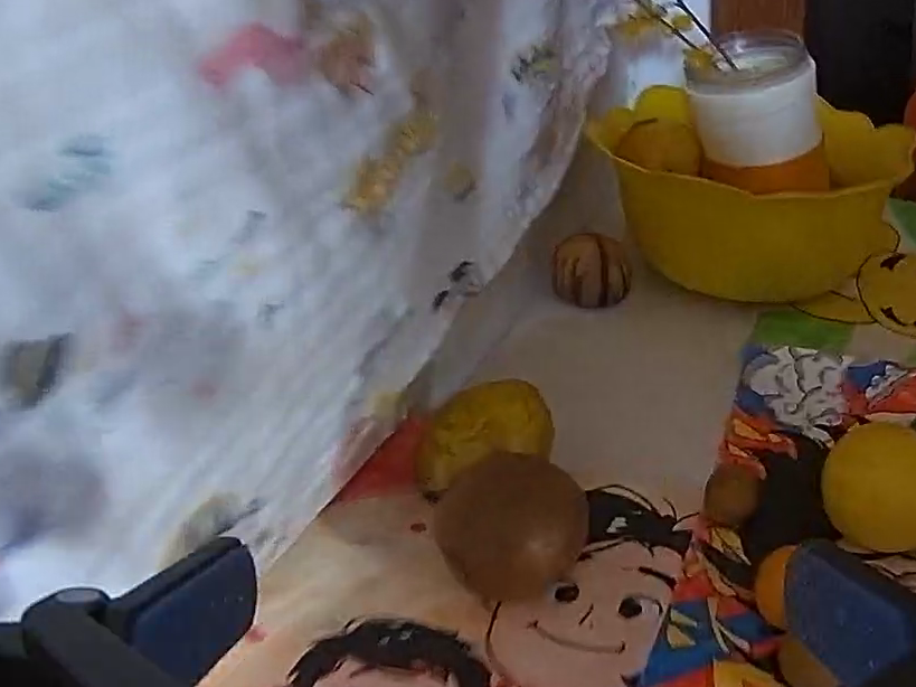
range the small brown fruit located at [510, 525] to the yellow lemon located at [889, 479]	6 in.
